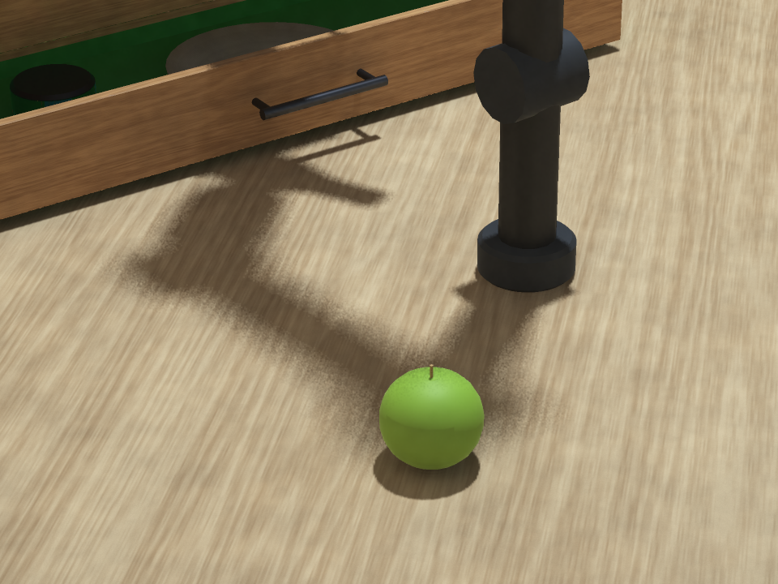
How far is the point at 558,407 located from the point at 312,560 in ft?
0.889

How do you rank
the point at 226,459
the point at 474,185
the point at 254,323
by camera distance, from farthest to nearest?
the point at 474,185, the point at 254,323, the point at 226,459

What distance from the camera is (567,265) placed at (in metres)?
1.784

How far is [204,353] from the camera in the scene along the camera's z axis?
5.577ft

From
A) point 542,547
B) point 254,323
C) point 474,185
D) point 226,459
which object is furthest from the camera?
point 474,185

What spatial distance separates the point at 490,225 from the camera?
181.5cm

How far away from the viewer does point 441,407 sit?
150.9 cm

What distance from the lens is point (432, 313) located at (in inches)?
69.01

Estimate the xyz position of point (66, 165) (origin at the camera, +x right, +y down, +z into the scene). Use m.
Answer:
(-0.296, -0.116, 1.896)

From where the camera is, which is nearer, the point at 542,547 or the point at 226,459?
the point at 542,547

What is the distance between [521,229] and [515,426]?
0.230 meters

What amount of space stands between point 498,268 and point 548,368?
136 millimetres

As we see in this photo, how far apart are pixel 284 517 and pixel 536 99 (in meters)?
0.423

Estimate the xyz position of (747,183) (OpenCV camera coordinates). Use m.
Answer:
(0.340, -0.103, 1.959)

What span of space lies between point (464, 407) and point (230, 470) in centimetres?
18.5

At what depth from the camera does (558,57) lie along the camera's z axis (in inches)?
66.97

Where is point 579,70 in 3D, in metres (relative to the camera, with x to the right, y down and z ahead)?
(0.158, -0.183, 1.712)

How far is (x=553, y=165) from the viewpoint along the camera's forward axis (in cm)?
174.9

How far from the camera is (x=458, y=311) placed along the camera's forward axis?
175.6 centimetres

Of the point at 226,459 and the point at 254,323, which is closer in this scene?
the point at 226,459

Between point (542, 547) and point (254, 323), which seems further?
point (254, 323)

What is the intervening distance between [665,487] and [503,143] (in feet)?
1.184

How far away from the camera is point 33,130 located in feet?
6.107
